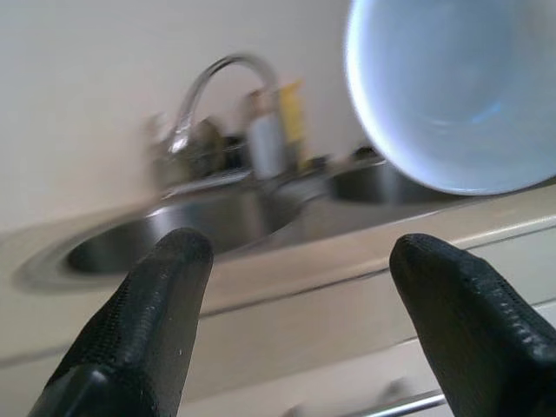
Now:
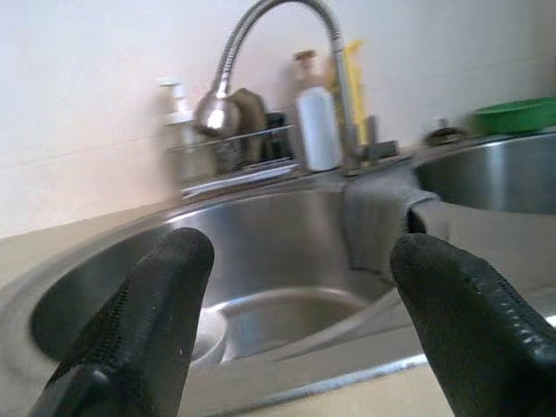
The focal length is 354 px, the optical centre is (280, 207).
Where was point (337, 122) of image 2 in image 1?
[278, 142]
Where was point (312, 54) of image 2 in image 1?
[258, 94]
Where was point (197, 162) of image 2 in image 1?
[175, 171]
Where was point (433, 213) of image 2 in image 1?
[313, 205]
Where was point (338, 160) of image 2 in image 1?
[282, 169]
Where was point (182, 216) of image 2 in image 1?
[163, 210]
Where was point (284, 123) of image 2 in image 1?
[241, 142]
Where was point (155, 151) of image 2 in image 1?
[145, 162]
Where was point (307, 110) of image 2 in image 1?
[256, 133]
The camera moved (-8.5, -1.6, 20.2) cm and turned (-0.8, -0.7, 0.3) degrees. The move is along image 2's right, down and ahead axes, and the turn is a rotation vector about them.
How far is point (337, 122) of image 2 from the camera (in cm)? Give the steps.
Same point in image 1: (278, 142)
Lens distortion: small
Without the rotation = (278, 142) rotated by (0.8, 0.7, -0.3) degrees = (282, 137)
Shift in x = 282 - 337 = -55 px
Pixels from centre = 282 - 280 = 2 px
Depth = (focal length × move right - pixels from centre × move ahead) / shift = (354 × (-8.5) - 2 × 20.2) / (-55) = (-3009 - 40.4) / (-55) = -3049.4 / (-55) = 55.4 cm
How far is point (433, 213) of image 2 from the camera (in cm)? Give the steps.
Same point in image 1: (313, 205)
Lens distortion: small
Without the rotation = (313, 205) rotated by (0.8, 0.7, -0.3) degrees = (317, 200)
Shift in x = 317 - 433 = -116 px
Pixels from centre = 317 - 280 = 37 px
Depth = (focal length × move right - pixels from centre × move ahead) / shift = (354 × (-8.5) - 37 × 20.2) / (-116) = (-3009 - 747.4) / (-116) = -3756.4 / (-116) = 32.4 cm
